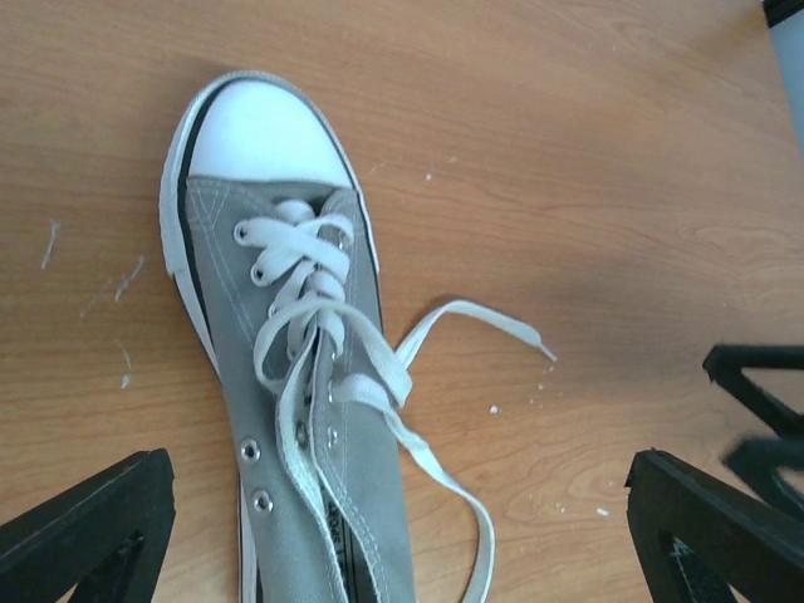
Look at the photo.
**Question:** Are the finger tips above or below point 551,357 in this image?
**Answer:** Below.

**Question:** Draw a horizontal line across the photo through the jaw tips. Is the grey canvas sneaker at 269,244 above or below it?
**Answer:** Above.

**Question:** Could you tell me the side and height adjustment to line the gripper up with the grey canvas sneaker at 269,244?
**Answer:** Left by 4.8 cm; up by 1.5 cm.

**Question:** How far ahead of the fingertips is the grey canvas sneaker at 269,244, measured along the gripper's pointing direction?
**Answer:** Approx. 10.1 cm.

